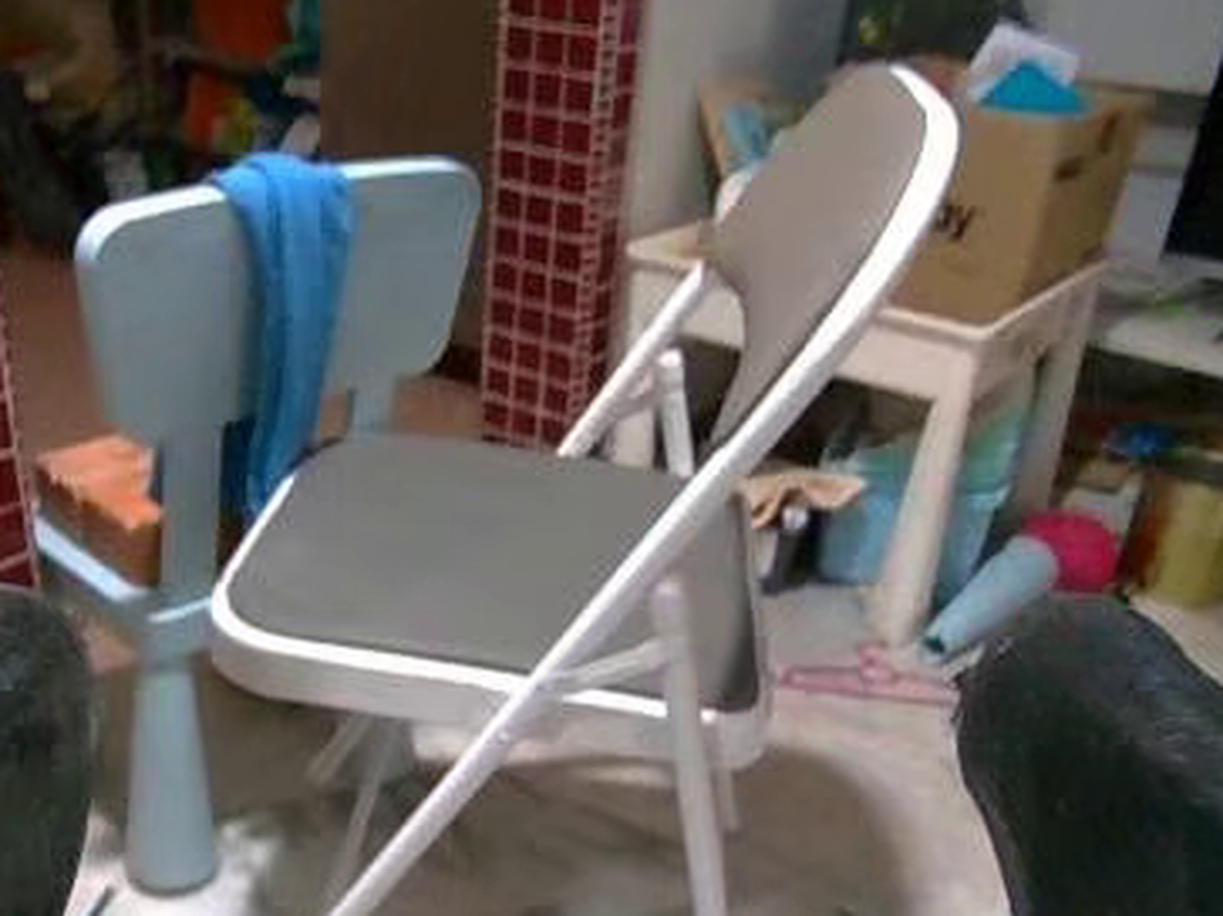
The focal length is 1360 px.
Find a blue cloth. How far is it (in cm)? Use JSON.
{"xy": [288, 200], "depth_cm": 101.1}
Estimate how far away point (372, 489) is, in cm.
109.0
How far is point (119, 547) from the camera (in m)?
1.19
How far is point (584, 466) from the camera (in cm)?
116.5
